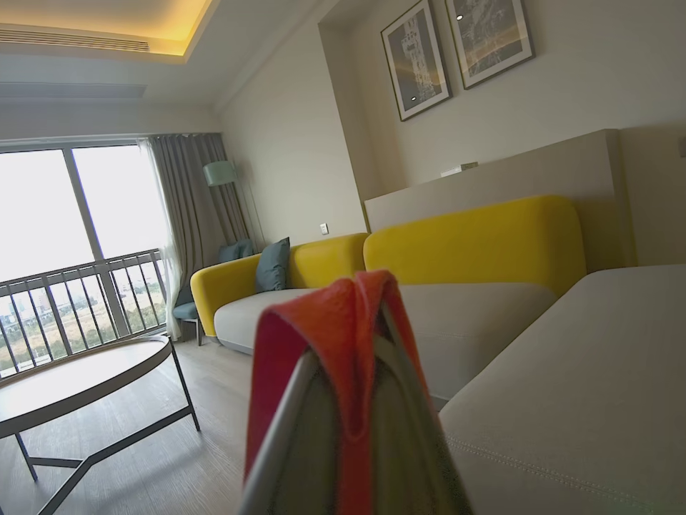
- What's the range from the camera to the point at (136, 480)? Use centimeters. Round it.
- Approximately 132 cm
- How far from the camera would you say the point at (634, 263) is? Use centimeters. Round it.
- Approximately 138 cm
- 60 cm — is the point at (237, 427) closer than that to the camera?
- No
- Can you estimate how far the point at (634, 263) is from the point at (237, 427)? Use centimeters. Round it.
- Approximately 180 cm
